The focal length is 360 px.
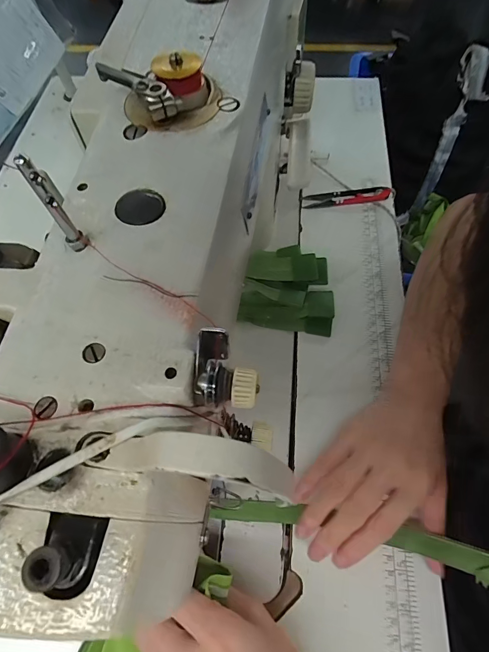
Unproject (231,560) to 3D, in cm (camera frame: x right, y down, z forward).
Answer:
(-1.0, 18.4, 27.5)

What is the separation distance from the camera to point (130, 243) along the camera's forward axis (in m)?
0.145

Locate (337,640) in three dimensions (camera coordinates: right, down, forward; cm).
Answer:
(6.7, 22.7, 25.1)

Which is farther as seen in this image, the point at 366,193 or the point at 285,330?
the point at 366,193

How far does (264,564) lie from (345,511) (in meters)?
0.082

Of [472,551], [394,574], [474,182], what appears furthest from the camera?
[474,182]

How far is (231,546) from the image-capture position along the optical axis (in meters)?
0.279

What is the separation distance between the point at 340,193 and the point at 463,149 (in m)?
0.338

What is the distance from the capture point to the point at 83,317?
12.8cm

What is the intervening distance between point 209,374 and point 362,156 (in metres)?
0.632

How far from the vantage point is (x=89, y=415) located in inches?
4.31

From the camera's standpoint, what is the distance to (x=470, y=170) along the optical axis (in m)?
0.653

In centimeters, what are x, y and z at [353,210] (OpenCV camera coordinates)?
(13.5, -14.2, 44.7)

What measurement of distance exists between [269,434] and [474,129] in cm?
67.2

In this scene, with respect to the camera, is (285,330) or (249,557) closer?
(249,557)

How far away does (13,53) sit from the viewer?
45.7cm

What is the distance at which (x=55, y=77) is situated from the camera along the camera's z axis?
0.588 m

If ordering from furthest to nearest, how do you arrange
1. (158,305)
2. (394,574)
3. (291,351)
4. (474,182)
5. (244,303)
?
(474,182)
(244,303)
(291,351)
(394,574)
(158,305)

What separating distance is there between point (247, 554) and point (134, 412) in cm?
22.9

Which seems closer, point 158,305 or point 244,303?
point 158,305

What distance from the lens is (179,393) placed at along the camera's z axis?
0.389 ft

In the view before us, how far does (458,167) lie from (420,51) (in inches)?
7.82

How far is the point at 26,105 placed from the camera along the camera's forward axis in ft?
1.510
